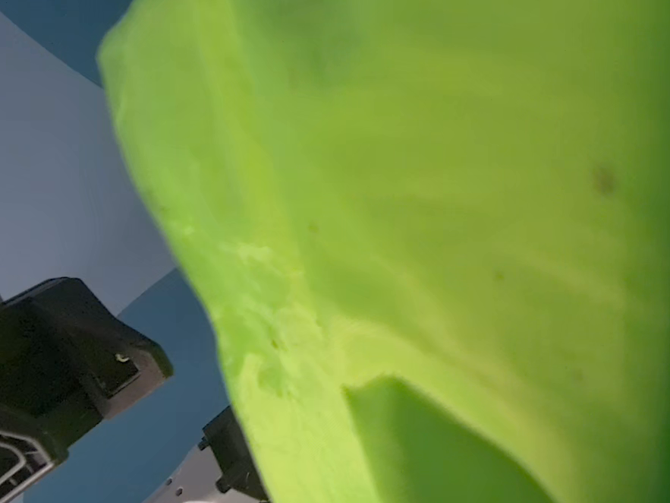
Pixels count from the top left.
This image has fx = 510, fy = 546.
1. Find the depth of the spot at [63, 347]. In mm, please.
264
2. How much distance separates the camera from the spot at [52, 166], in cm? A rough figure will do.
70
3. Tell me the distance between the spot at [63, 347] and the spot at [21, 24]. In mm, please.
512
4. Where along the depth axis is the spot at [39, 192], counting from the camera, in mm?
710
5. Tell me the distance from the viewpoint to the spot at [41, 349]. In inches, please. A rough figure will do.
11
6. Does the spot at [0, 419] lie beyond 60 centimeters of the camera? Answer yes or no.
no
